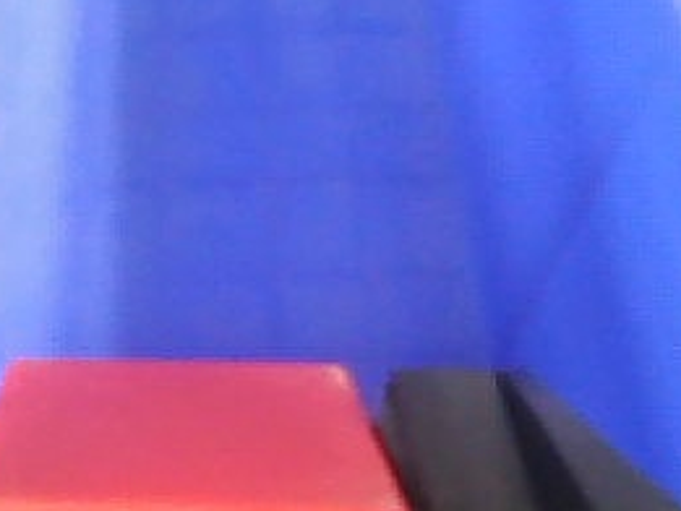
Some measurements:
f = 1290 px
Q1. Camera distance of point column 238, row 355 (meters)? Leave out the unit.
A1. 0.384

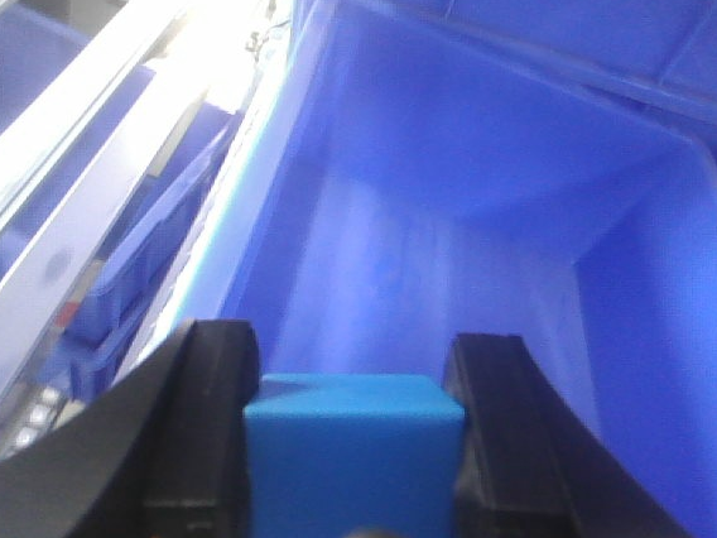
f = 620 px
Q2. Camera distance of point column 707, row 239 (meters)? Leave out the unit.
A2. 0.465

